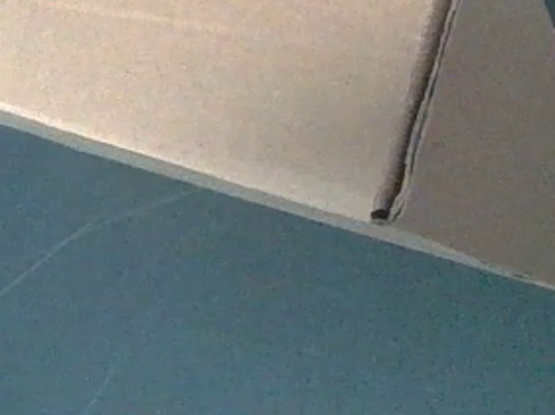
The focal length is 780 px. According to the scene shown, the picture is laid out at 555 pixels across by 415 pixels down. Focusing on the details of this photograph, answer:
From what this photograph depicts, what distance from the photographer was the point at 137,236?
1.295 ft

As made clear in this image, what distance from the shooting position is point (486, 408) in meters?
0.303

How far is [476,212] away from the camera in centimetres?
17.3

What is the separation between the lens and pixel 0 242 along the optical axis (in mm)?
441

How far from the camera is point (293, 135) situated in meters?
0.145

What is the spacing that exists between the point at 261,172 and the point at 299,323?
0.678ft

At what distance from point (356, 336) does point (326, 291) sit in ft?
0.075

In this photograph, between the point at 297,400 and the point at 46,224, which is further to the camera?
the point at 46,224

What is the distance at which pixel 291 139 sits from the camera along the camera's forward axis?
0.145 metres

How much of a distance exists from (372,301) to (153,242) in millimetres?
119

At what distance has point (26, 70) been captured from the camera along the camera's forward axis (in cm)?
18.6

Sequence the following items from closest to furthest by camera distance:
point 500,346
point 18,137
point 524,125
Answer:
point 524,125 → point 500,346 → point 18,137

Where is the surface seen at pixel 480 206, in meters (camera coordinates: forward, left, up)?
(0.173, -0.044, 0.001)

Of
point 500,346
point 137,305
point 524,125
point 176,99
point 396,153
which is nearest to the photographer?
point 396,153

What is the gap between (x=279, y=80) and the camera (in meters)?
0.148

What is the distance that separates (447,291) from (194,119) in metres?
0.186

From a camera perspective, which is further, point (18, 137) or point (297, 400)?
point (18, 137)

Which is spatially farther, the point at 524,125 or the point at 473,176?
the point at 524,125

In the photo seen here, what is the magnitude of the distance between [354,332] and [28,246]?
20.0cm

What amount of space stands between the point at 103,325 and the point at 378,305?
5.75 inches

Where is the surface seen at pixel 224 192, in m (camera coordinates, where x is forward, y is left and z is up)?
(0.372, 0.026, 0.008)

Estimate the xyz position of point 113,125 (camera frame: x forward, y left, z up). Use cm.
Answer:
(16.8, 3.6, 1.8)

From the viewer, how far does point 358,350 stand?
0.330 metres
